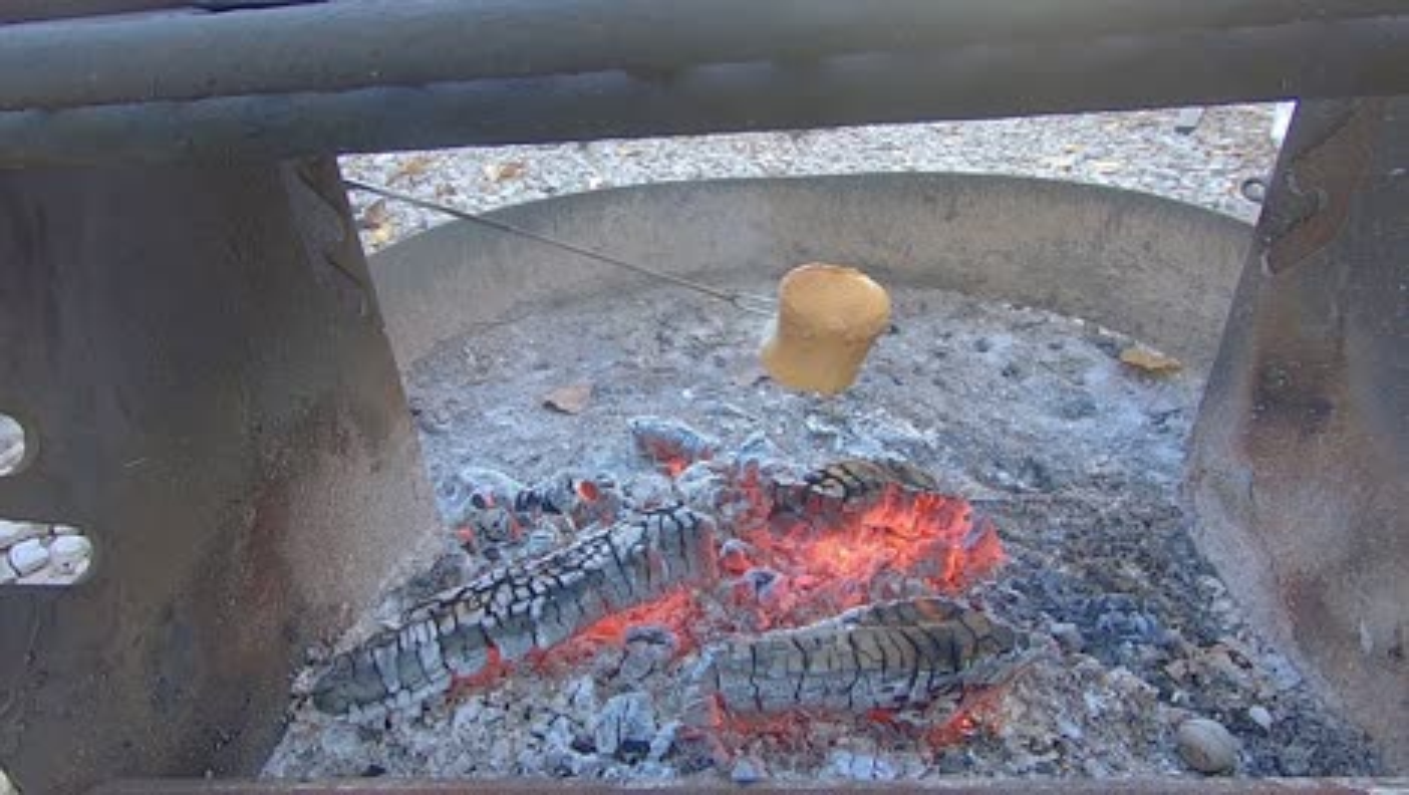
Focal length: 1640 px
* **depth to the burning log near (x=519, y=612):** 750 mm
